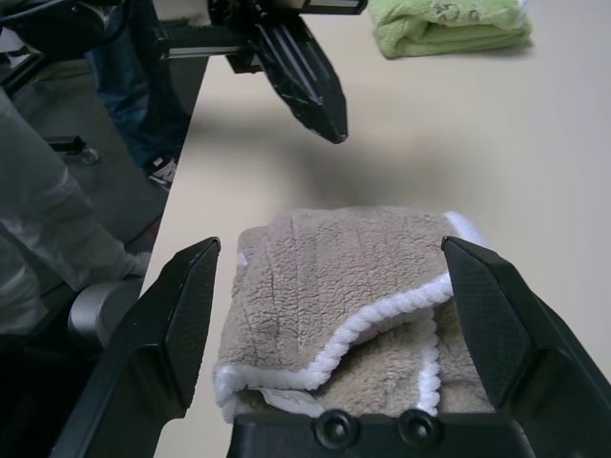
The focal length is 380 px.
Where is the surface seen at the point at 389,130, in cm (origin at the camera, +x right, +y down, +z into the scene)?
(8.0, -8.8, 33.4)

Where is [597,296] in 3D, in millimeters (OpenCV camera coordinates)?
(176, 40, 220)

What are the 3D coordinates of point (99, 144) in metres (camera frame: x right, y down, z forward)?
(-0.898, -0.378, 1.674)

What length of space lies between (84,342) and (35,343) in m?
0.04

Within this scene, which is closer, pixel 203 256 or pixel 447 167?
pixel 203 256

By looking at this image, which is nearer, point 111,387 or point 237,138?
point 111,387

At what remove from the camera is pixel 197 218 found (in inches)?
11.87

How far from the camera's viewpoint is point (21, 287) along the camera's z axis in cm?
65.3

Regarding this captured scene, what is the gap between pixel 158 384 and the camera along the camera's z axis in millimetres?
81

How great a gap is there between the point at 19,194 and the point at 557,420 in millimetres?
920

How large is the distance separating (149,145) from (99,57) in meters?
0.35

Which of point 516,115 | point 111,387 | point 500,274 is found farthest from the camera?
point 516,115

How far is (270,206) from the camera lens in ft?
0.99

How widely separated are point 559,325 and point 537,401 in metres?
0.02

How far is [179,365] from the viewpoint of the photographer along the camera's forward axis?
8.4cm

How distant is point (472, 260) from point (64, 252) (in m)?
1.04

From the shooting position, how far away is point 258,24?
0.20m

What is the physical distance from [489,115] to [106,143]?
5.660ft

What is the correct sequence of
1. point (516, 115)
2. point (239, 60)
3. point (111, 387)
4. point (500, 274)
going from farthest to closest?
point (516, 115), point (239, 60), point (500, 274), point (111, 387)

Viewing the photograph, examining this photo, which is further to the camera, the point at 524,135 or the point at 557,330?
the point at 524,135

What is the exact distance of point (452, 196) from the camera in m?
0.28

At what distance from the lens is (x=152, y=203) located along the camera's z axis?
143.2cm

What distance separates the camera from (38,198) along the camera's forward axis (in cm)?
78.7
